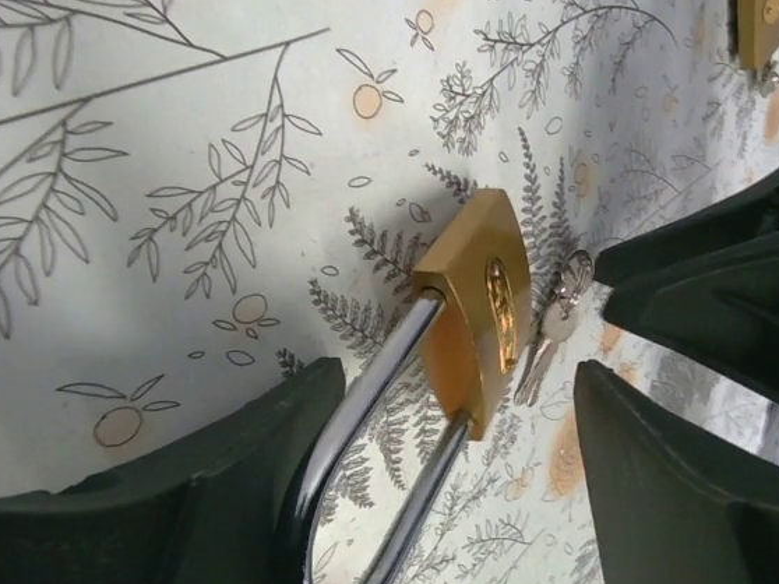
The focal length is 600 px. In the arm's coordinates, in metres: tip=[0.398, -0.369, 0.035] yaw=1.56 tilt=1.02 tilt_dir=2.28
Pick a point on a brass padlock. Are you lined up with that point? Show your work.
Brass padlock: at (482, 301)
Spot straight below the gripper: (438, 363)
Offset right in the image ~ 0.013 m
Offset up in the image ~ 0.014 m
Image right, in the arm's axes = (cos(yaw), sin(yaw)) = (cos(1.56), sin(1.56)) = (0.011, 1.000)
Image up, in the arm's axes = (-sin(yaw), cos(yaw)) = (-1.000, 0.011)
Move = offset right * image right + offset up * image up = 0.013 * (0.011, 1.000) + 0.014 * (-1.000, 0.011) = (-0.014, 0.013) m
New position = tip + move = (0.398, -0.369) + (-0.014, 0.013) = (0.384, -0.356) m
Length of the move = sqrt((-0.014)**2 + 0.013**2) = 0.019 m
Lined up (within 0.02 m)? 0.019 < 0.02, so yes
